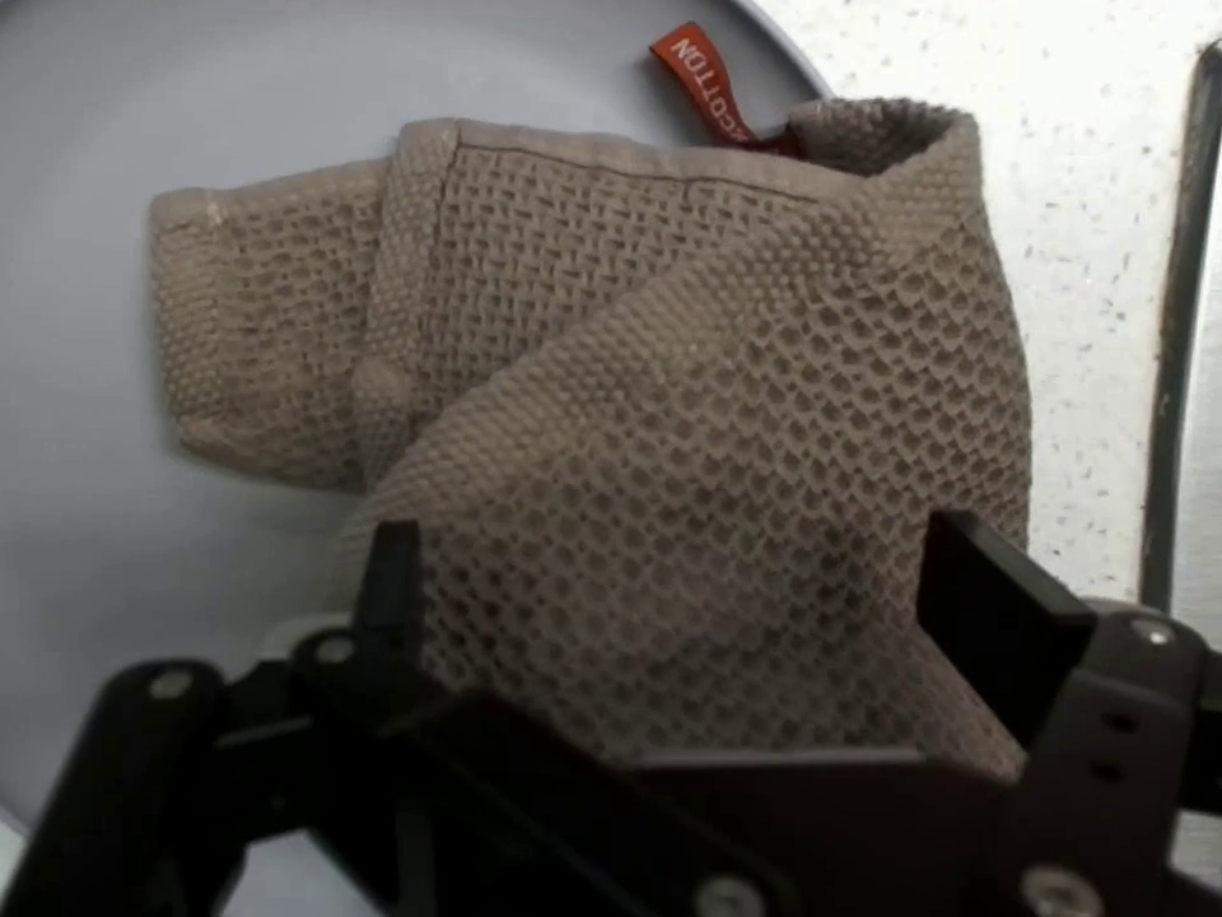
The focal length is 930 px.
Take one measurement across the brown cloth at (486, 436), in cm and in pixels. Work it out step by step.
Real size ≈ 18.0 cm
Opposite edges: (180, 436), (1029, 436)
Size in the image = 1029 - 180 = 849 px
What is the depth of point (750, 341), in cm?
16.2
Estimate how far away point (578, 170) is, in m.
0.197
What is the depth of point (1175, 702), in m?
0.094
